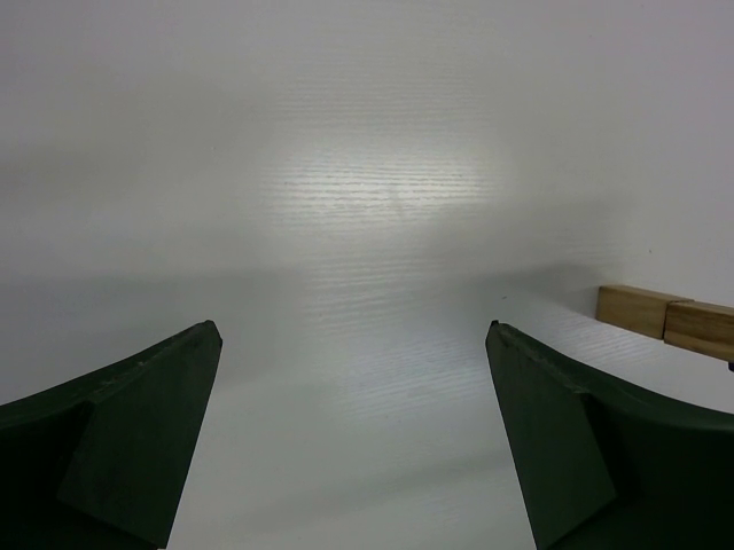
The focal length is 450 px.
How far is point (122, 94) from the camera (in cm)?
23.6
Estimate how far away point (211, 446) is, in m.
0.281
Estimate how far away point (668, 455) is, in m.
0.060
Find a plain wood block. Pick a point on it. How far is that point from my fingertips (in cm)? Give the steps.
Where the fingertips would meet: pixel (350, 331), depth ~ 14.9 cm
Plain wood block: pixel (631, 308), depth ~ 33.9 cm
Forward = object depth - fingertip depth = 33.9 - 14.9 = 19.0 cm
Right of the fingertips ~ 20.4 cm
Down from the fingertips ~ 0.7 cm
Straight-line distance = sqrt(forward**2 + right**2 + down**2) = sqrt(19.0**2 + 20.4**2 + 0.7**2) = 27.9 cm
